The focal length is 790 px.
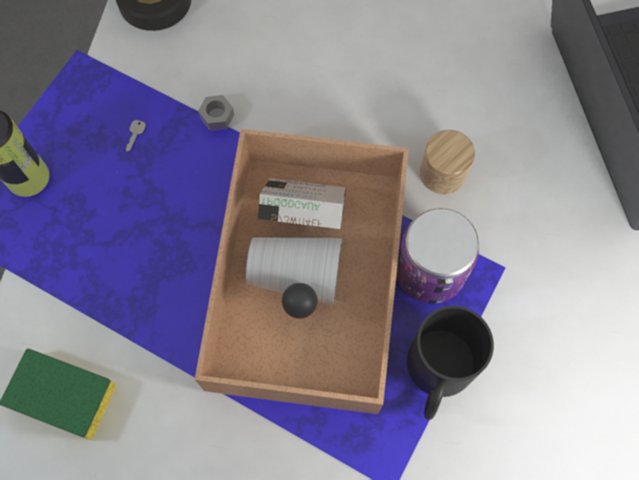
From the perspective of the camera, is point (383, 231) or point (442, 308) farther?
point (383, 231)

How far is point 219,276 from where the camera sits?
87.9 centimetres

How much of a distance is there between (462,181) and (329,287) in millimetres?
225

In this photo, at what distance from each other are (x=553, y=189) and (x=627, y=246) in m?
0.112

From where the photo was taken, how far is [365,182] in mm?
993

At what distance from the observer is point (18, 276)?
3.130 ft

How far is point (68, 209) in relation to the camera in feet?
3.228

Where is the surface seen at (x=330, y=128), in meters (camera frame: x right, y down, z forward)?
(0.014, -0.144, 1.025)

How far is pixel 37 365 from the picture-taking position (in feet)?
2.899

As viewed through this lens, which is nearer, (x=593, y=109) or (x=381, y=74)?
(x=593, y=109)

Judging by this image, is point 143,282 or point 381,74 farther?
point 381,74

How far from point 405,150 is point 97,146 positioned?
39.4 centimetres

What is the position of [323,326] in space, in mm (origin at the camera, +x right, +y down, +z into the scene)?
(5, 102, 930)

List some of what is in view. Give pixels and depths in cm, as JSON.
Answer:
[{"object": "key", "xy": [135, 132], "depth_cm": 101.7}, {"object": "cylinder", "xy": [446, 162], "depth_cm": 94.0}, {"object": "nut", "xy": [212, 105], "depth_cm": 102.3}, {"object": "box", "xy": [302, 203], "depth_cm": 89.8}]

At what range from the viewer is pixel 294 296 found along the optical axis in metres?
0.854

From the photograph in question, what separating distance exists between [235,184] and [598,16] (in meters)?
0.553

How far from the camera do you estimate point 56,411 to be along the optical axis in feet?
2.842

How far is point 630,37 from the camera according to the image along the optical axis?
3.468 feet
